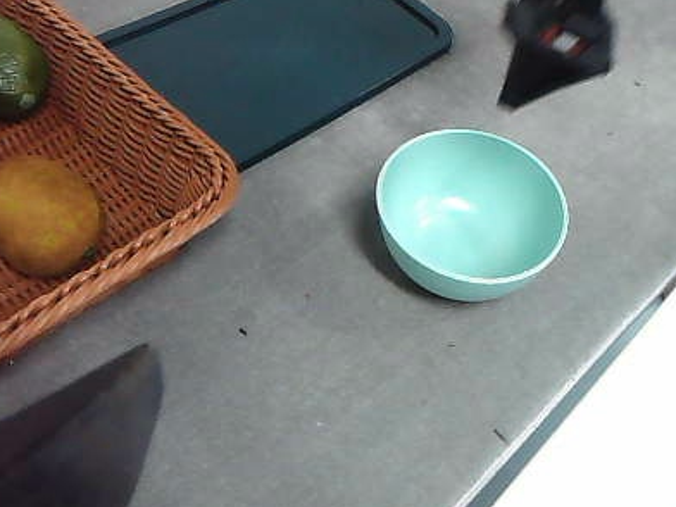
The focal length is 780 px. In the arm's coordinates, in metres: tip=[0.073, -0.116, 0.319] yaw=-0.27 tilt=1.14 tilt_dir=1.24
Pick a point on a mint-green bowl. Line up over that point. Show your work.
Mint-green bowl: at (469, 214)
Where the gripper would land: below the image
Gap right in the image ≈ 0.048 m
Gap up in the image ≈ 0.289 m
Image right, in the arm's axes = (cos(yaw), sin(yaw)) = (cos(-0.27), sin(-0.27)) = (0.964, -0.267)
Image up, in the arm's axes = (-sin(yaw), cos(yaw)) = (0.267, 0.964)
Move = gap right × image right + gap up × image up = 0.048 × (0.964, -0.267) + 0.289 × (0.267, 0.964) = (0.123, 0.266) m
Goal = tip + move = (0.073, -0.116) + (0.123, 0.266) = (0.196, 0.150) m
Length of the move = √(0.123² + 0.266²) = 0.293 m
Already lined up (within 0.02 m)? 0.293 ≥ 0.02, so no
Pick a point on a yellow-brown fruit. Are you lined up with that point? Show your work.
Yellow-brown fruit: at (38, 218)
Where the gripper would land: below the image
Gap right in the image ≈ -0.193 m
Gap up in the image ≈ 0.211 m
Image right, in the arm's axes = (cos(yaw), sin(yaw)) = (cos(-0.27), sin(-0.27)) = (0.964, -0.267)
Image up, in the arm's axes = (-sin(yaw), cos(yaw)) = (0.267, 0.964)
Move = gap right × image right + gap up × image up = -0.193 × (0.964, -0.267) + 0.211 × (0.267, 0.964) = (-0.130, 0.255) m
Goal = tip + move = (0.073, -0.116) + (-0.130, 0.255) = (-0.057, 0.139) m
Length of the move = √((-0.130)² + 0.255²) = 0.286 m
Lined up (within 0.02 m)? 0.286 ≥ 0.02, so no
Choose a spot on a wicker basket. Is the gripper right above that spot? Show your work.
Wicker basket: at (150, 130)
Where the gripper would land: below the image
Gap right in the image ≈ -0.155 m
Gap up in the image ≈ 0.285 m
Image right, in the arm's axes = (cos(yaw), sin(yaw)) = (cos(-0.27), sin(-0.27)) = (0.964, -0.267)
Image up, in the arm's axes = (-sin(yaw), cos(yaw)) = (0.267, 0.964)
Move = gap right × image right + gap up × image up = -0.155 × (0.964, -0.267) + 0.285 × (0.267, 0.964) = (-0.073, 0.316) m
Goal = tip + move = (0.073, -0.116) + (-0.073, 0.316) = (0.000, 0.200) m
Length of the move = √((-0.073)² + 0.316²) = 0.324 m
Lined up (within 0.02 m)? 0.324 ≥ 0.02, so no
